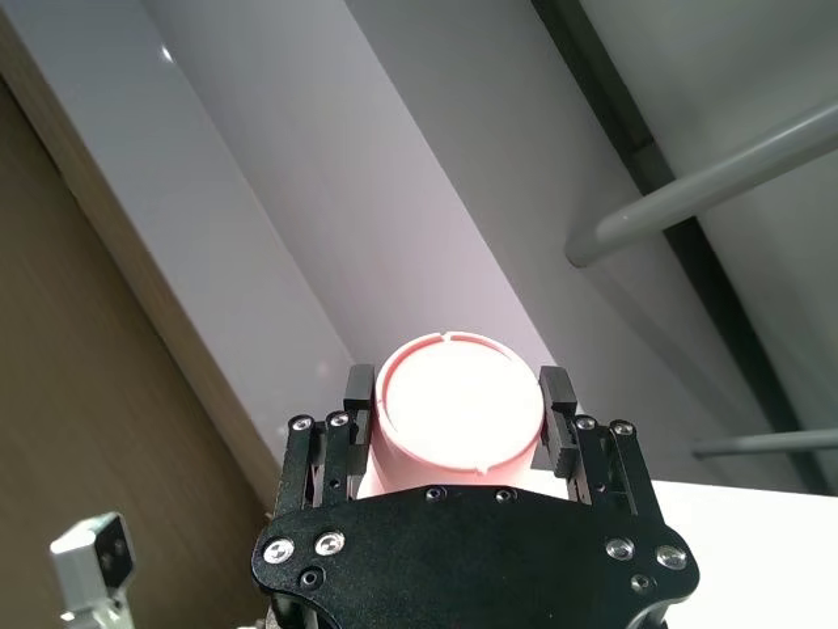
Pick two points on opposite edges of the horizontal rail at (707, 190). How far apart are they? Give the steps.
Actual size ≈ 4.2 cm
Edges: (698, 172), (714, 204)
Size in the image = √((714 - 698)² + (204 - 172)²) = 36 px
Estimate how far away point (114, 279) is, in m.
0.97
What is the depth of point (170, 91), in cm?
104.4
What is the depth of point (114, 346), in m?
0.94
